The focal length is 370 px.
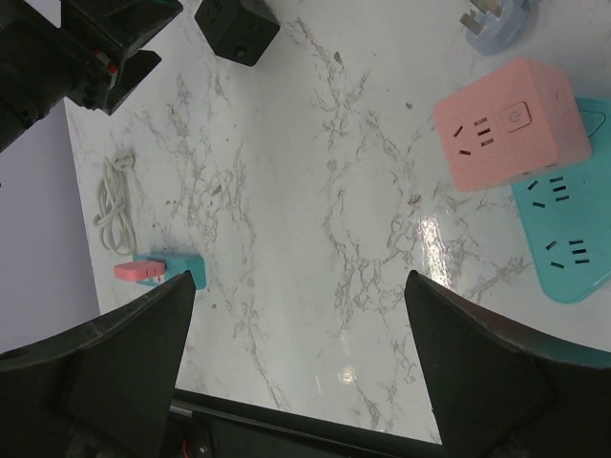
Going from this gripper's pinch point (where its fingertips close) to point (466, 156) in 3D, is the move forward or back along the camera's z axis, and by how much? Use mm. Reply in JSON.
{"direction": "forward", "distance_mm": 73}

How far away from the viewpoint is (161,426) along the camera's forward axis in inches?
4.57

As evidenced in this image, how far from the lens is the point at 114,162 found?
63.1cm

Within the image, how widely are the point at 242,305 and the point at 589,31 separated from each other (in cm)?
44.2

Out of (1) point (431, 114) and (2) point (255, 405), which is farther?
(2) point (255, 405)

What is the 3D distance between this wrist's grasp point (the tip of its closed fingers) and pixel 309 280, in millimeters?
276

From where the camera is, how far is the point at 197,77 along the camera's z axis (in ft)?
1.689

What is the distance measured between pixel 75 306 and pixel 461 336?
925 millimetres

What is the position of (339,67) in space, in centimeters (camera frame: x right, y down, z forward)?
(3.6, -16.2, 37.1)

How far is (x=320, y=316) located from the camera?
1.375 ft

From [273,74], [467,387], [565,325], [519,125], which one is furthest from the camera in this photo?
[273,74]

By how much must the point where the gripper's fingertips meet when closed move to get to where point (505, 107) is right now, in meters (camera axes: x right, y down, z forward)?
(0.112, -0.087, 0.052)

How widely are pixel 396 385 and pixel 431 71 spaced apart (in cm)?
29.3

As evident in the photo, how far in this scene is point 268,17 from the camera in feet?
1.314

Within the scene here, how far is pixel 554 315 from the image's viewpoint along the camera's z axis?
0.276m

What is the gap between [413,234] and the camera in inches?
13.36

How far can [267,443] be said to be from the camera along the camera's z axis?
494 mm

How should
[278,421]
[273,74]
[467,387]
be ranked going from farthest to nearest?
[278,421]
[273,74]
[467,387]

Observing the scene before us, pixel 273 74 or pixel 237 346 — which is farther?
pixel 237 346

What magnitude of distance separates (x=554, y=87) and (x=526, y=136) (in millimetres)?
38

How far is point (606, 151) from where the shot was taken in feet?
0.708

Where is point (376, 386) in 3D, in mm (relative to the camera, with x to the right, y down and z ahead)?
(75, 161, 381)

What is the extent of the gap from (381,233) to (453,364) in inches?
10.36

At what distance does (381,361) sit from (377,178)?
182 mm

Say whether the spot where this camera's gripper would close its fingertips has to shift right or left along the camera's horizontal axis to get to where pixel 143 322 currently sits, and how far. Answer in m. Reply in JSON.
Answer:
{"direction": "left", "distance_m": 0.043}

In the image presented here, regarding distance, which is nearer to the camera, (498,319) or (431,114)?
(498,319)

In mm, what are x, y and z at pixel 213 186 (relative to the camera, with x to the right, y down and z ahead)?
(-125, -60, 515)
